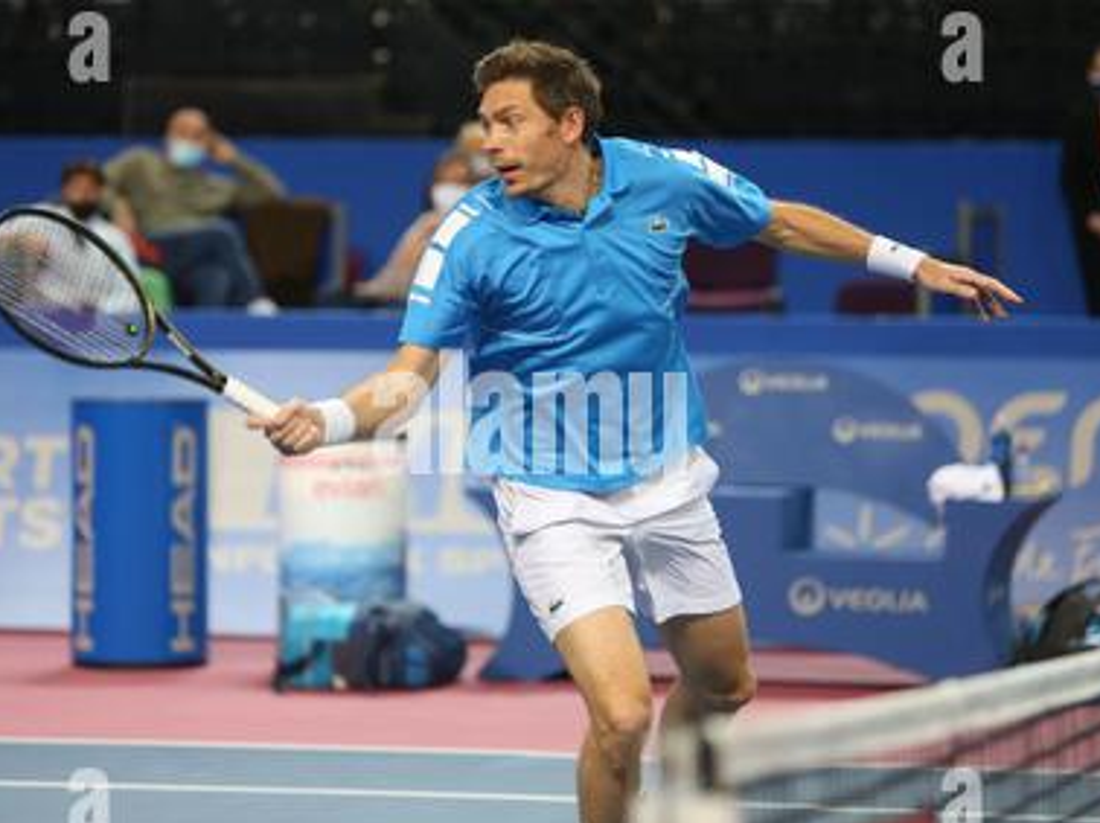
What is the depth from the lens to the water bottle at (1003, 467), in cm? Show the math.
Edges: (1004, 428), (1003, 498)
Physical size parallel to the image plane ≈ 26.8 cm
Size in pixels = √((1004 - 1003)² + (498 - 428)²) = 70 px
Focal length ≈ 2980 px
Depth = focal length · physical size / size in pixels = 2980 · 26.8 / 70 = 1140.9 cm
